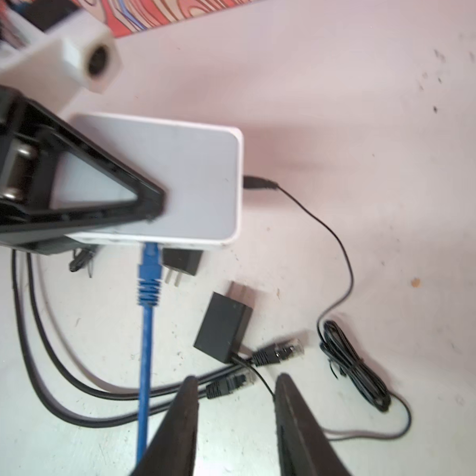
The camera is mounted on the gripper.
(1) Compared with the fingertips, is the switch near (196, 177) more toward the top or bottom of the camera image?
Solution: The switch near (196, 177) is closer to the top edge than the fingertips.
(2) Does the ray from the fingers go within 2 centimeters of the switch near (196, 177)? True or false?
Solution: False.
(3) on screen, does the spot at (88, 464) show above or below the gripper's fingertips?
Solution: The spot at (88, 464) appears below the gripper's fingertips in the image.
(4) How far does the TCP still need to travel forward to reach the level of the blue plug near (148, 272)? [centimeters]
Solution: 6.6 centimeters in the pointing direction.
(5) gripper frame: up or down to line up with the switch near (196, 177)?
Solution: The gripper should go up.
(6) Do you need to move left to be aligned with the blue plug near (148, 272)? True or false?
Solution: True.
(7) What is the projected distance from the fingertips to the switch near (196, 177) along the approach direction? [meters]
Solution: 0.092 meters from the fingertips.
